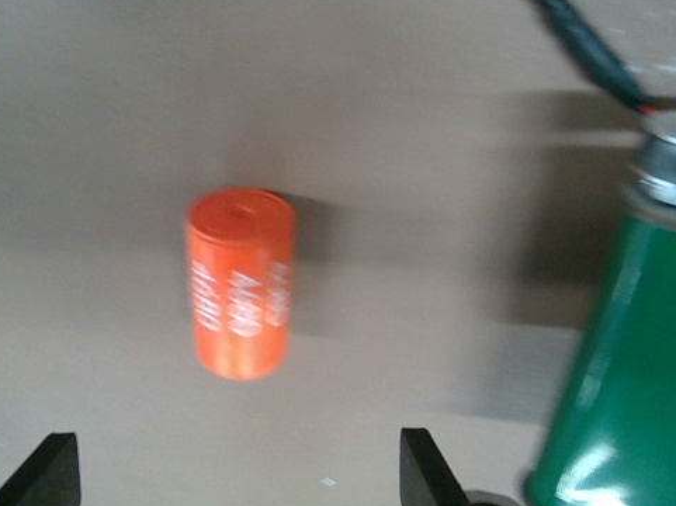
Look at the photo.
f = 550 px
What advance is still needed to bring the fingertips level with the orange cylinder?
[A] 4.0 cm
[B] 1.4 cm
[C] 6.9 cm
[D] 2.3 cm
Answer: [C]
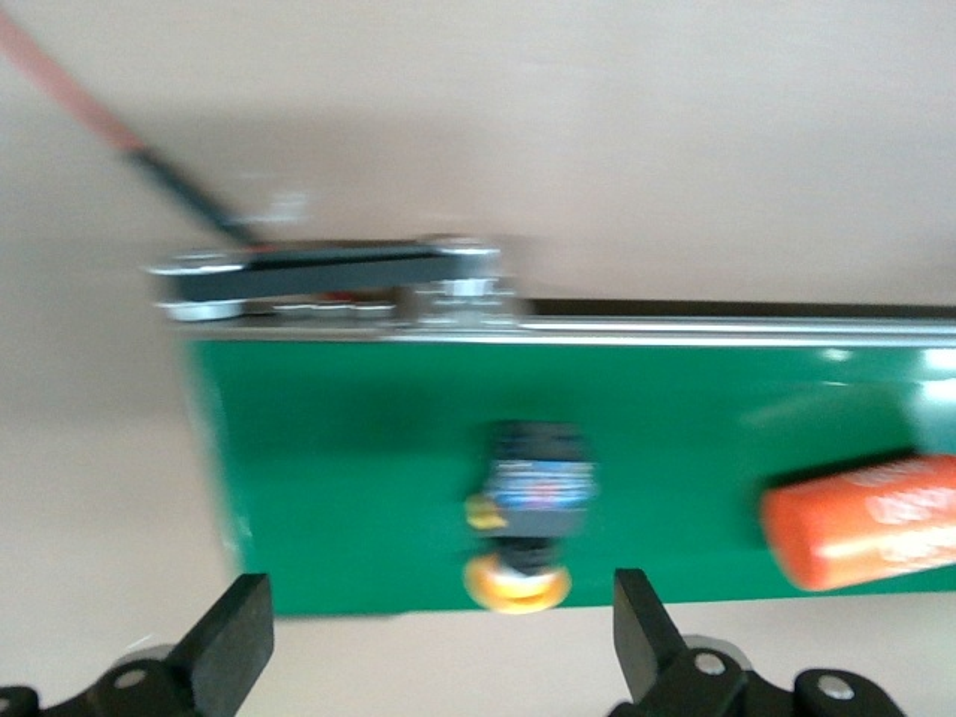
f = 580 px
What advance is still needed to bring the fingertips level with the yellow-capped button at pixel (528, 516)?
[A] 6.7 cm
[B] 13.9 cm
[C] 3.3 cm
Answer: [A]
